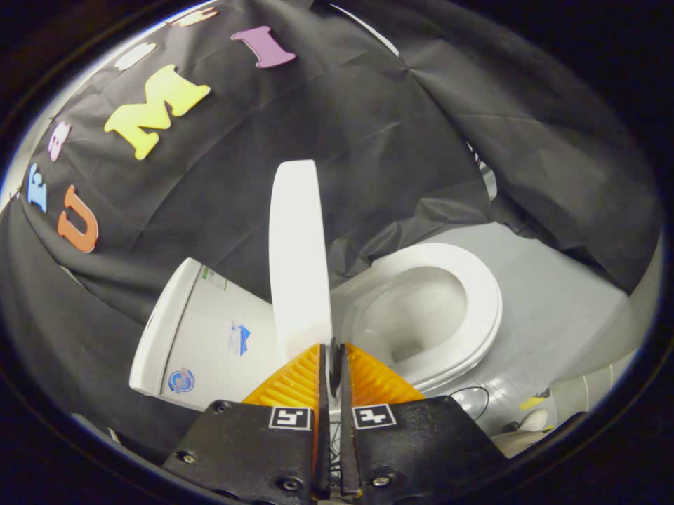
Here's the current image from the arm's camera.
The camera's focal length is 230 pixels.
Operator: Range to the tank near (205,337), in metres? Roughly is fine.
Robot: 0.33
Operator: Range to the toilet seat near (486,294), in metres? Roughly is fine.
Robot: 0.31
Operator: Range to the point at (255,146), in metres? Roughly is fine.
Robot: 0.73
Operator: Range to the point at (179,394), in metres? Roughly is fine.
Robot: 0.20
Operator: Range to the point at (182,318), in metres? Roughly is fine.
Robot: 0.32
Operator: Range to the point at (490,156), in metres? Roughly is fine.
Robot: 0.60
